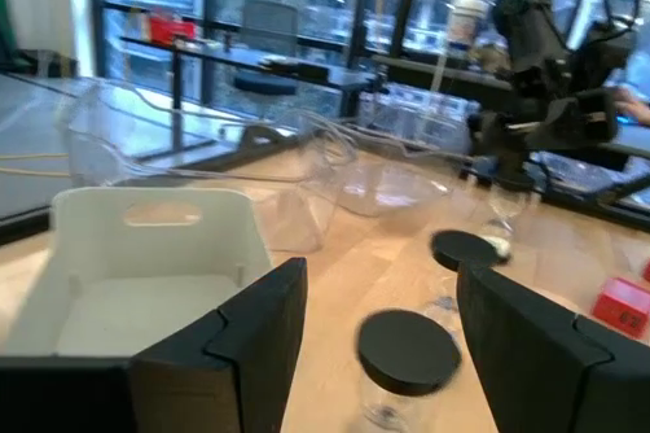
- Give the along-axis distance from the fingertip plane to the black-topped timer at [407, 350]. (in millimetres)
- 53 mm
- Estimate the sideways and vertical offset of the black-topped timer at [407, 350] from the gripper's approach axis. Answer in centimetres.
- right by 1.8 cm / down by 6.7 cm
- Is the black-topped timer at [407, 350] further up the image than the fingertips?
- no
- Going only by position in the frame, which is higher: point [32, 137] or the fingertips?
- point [32, 137]
